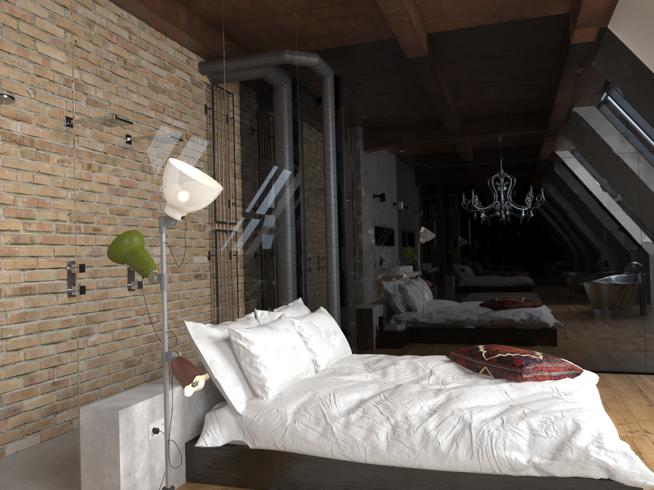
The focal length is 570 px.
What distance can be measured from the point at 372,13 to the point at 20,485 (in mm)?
4558

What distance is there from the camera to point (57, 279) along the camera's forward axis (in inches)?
149

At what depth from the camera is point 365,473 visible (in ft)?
8.51

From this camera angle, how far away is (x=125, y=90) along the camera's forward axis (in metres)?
2.86

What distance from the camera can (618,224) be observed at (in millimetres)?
5176

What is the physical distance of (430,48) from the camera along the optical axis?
5.73 metres

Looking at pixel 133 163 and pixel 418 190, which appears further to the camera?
pixel 418 190

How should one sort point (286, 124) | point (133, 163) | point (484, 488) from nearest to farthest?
1. point (484, 488)
2. point (133, 163)
3. point (286, 124)

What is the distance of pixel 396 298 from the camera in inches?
229

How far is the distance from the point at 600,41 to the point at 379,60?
82.5 inches

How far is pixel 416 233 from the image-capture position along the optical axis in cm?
575

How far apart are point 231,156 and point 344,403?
75.5 inches

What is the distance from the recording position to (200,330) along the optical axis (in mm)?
2977

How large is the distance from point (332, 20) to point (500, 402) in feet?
12.9

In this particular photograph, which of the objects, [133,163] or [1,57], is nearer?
[133,163]

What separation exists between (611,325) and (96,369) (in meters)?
4.49

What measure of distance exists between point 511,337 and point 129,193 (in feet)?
13.0

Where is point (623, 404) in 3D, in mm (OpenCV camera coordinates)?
(2154, 1157, 4113)

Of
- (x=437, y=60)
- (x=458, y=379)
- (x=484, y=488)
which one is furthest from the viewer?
(x=437, y=60)

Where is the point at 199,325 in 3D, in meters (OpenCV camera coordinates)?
(-0.68, 0.43, 3.02)

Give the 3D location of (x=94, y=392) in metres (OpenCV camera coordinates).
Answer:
(-1.06, 0.67, 2.58)

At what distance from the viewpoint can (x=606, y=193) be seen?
5209 mm

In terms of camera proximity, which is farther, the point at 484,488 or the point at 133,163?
the point at 133,163
